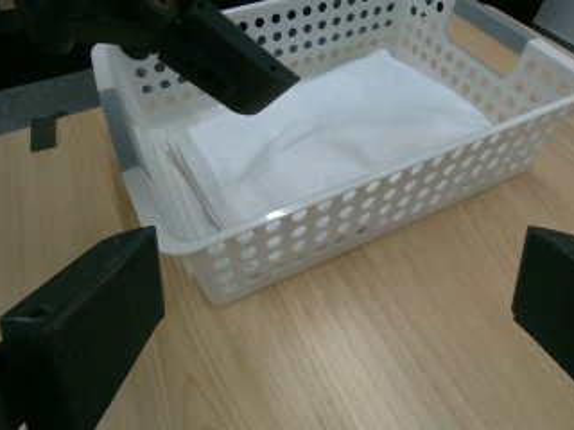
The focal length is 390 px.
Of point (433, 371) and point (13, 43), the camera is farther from point (13, 43).
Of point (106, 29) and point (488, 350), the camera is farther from point (488, 350).
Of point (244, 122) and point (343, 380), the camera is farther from point (244, 122).
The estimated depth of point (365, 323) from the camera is 0.236 m.
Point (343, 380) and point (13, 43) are 1.456 m apart.
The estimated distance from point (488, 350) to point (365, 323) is 0.073 m.
